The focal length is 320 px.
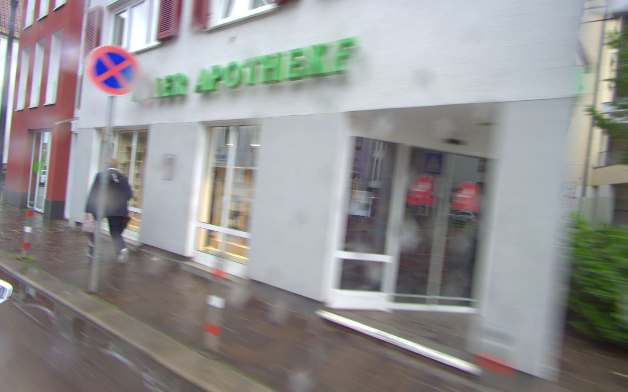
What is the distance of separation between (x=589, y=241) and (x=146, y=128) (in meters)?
7.73

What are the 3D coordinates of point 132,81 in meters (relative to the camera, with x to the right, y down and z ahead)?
(-2.25, -1.47, 3.99)

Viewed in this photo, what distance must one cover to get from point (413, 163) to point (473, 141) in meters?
4.22

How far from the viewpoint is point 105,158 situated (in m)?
7.82

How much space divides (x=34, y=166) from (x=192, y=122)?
8.65 meters

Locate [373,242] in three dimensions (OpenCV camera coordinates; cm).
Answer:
(133, 83, 746)

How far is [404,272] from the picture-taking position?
6.63 meters

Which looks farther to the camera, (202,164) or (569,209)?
(202,164)

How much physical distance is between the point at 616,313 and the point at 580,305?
0.35 metres

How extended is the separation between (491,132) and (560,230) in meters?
1.76

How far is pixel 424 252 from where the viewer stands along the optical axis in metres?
6.55

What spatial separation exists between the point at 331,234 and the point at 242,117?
2.24 meters

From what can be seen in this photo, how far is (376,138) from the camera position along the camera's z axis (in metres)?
4.03

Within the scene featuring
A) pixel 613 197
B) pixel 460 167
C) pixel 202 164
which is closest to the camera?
pixel 202 164

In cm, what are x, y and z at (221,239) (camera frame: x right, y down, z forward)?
(-147, 53, 506)

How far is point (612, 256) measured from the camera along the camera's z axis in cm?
396

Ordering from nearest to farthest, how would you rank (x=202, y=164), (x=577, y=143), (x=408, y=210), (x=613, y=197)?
1. (x=577, y=143)
2. (x=202, y=164)
3. (x=408, y=210)
4. (x=613, y=197)

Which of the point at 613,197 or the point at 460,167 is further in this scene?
the point at 613,197

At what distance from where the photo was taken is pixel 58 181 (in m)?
8.90

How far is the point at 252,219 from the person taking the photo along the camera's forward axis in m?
4.53

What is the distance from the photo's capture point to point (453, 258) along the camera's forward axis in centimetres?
835

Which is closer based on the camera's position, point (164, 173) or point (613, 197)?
point (164, 173)

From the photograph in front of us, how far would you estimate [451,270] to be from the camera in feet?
26.8
